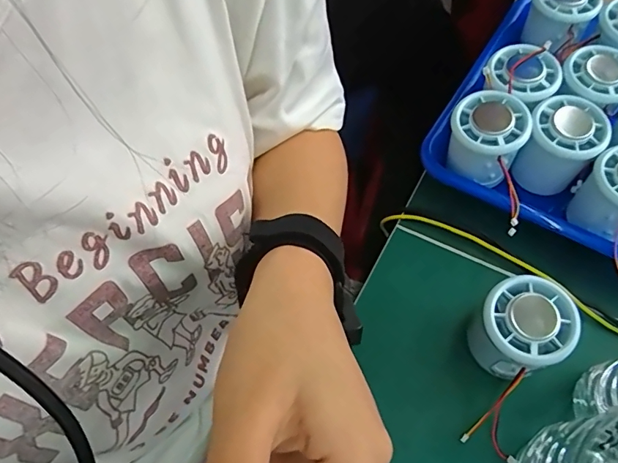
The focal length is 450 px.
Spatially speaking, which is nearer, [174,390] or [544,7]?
[174,390]

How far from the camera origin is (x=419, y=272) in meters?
0.36

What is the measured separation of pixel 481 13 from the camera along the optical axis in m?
1.33

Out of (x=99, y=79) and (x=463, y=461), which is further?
(x=463, y=461)

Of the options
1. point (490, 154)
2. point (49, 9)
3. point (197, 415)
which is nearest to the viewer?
point (49, 9)

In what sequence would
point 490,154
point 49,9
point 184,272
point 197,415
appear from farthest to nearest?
point 197,415, point 490,154, point 184,272, point 49,9

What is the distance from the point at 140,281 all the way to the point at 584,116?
1.059ft

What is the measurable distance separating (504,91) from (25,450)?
37.1 cm

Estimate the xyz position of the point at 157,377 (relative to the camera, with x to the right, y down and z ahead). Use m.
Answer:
(-0.093, 0.091, 0.276)

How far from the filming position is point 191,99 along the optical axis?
0.734ft

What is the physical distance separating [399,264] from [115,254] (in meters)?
0.22

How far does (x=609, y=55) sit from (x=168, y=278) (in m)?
0.36

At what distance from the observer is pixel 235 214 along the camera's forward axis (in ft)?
0.84

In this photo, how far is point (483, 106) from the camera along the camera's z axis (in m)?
0.34

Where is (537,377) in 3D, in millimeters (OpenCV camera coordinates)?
(163, 104, 301)

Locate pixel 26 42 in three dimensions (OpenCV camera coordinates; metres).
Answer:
(-0.095, -0.063, 0.168)

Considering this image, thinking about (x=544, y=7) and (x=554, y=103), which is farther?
(x=544, y=7)

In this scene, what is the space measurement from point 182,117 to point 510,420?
280mm

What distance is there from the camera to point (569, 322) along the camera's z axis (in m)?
0.26

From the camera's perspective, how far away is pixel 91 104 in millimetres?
190

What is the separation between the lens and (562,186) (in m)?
0.35

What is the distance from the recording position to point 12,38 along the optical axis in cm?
16.4

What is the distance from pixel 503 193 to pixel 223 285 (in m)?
0.21
